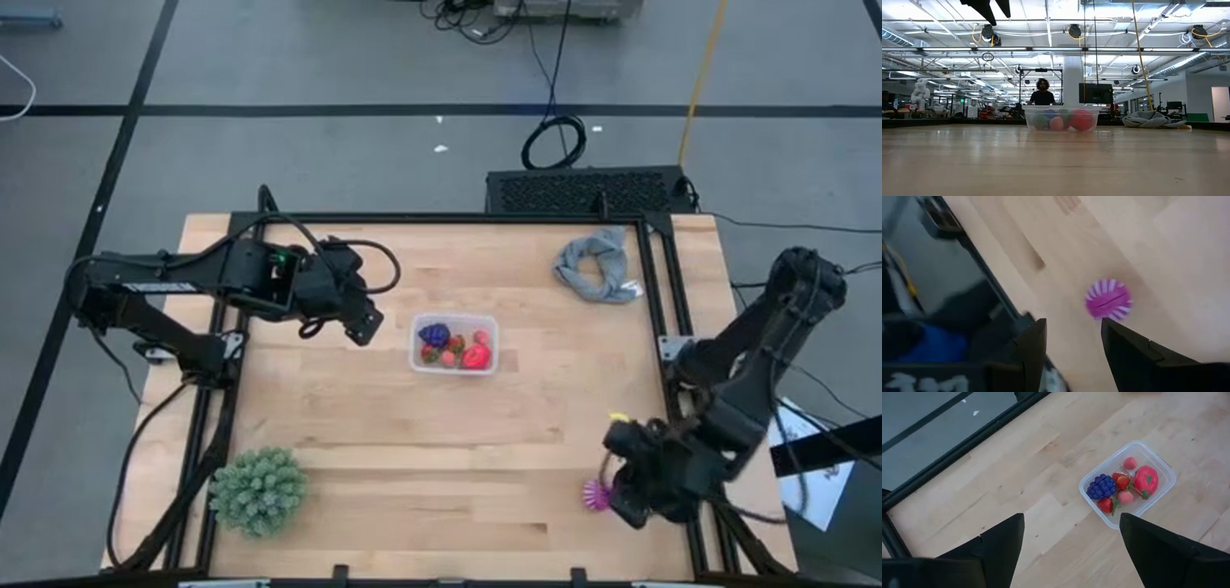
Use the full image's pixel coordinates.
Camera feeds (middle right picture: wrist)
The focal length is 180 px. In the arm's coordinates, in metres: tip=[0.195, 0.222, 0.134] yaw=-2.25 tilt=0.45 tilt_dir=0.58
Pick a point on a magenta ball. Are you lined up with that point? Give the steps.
Magenta ball: at (1109, 300)
Going straight down, the gripper lands at: (1104, 293)
Offset right in the image ≈ 0.005 m
Offset up in the image ≈ -0.008 m
Image right, in the arm's axes = (cos(yaw), sin(yaw)) = (cos(-2.25), sin(-2.25)) = (-0.628, -0.778)
Image up, in the arm's axes = (-sin(yaw), cos(yaw)) = (0.778, -0.628)
Move = offset right × image right + offset up × image up = 0.005 × (-0.628, -0.778) + (-0.008) × (0.778, -0.628) = (-0.009, 0.001) m
Target = tip + move = (0.195, 0.222) + (-0.009, 0.001) = (0.186, 0.223) m
Distance to move = √((-0.009)² + 0.001²) = 0.009 m
Lined up (within 0.02 m)? 0.009 < 0.02, so yes
